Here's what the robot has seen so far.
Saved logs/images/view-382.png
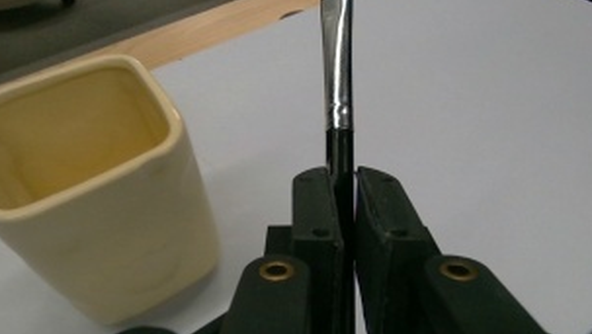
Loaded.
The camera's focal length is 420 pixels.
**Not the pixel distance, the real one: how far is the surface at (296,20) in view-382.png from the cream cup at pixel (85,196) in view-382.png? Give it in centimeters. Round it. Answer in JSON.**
{"value_cm": 33}

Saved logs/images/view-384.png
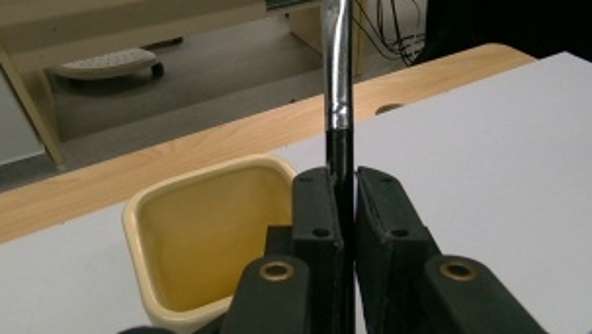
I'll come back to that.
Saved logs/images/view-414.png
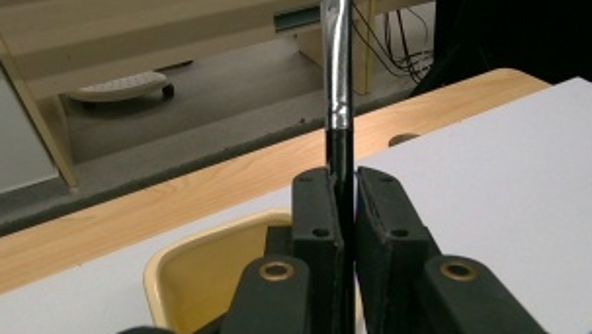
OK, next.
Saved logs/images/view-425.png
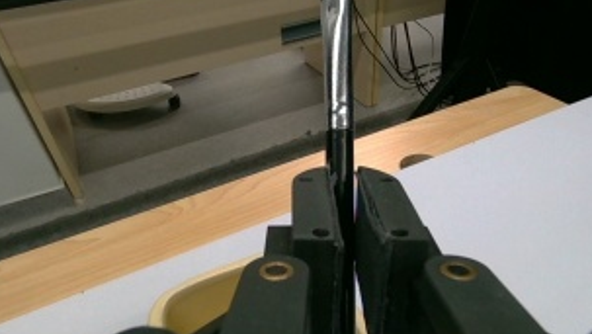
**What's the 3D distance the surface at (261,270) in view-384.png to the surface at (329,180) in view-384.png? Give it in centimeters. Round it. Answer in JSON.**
{"value_cm": 4}

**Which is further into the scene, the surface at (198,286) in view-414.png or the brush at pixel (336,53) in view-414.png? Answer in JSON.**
{"value": "surface at (198,286) in view-414.png"}

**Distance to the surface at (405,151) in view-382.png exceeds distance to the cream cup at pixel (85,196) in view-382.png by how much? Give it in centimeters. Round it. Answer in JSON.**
{"value_cm": 16}

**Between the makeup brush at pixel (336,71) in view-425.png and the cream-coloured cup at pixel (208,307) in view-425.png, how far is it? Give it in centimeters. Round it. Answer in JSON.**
{"value_cm": 14}

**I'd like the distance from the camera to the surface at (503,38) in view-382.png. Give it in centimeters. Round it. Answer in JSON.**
{"value_cm": 41}

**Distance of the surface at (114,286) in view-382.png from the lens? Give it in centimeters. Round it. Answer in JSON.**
{"value_cm": 20}

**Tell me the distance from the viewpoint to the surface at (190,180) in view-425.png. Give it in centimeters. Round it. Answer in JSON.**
{"value_cm": 148}

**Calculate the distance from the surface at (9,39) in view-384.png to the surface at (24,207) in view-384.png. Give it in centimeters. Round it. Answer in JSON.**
{"value_cm": 102}

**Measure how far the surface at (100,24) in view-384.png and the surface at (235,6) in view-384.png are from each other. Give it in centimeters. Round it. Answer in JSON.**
{"value_cm": 42}

